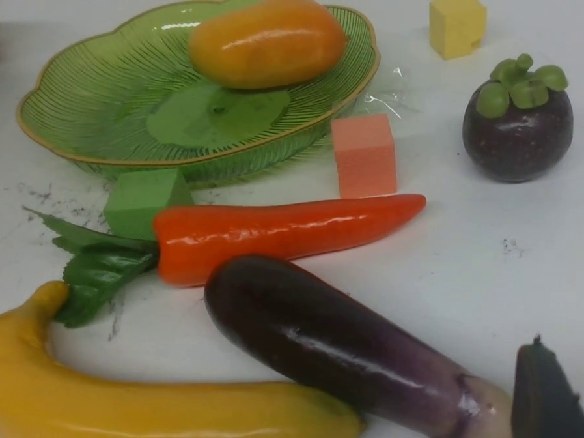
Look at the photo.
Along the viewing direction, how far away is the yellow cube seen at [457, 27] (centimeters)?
around 46.5 centimeters

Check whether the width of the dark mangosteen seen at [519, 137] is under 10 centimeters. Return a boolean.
true

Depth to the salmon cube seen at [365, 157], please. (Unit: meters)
around 0.340 meters

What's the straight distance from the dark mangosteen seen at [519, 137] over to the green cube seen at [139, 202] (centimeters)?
around 21.1 centimeters

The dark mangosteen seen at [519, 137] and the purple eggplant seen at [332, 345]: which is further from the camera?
the dark mangosteen

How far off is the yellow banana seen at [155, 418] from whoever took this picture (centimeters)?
around 22.1 centimeters

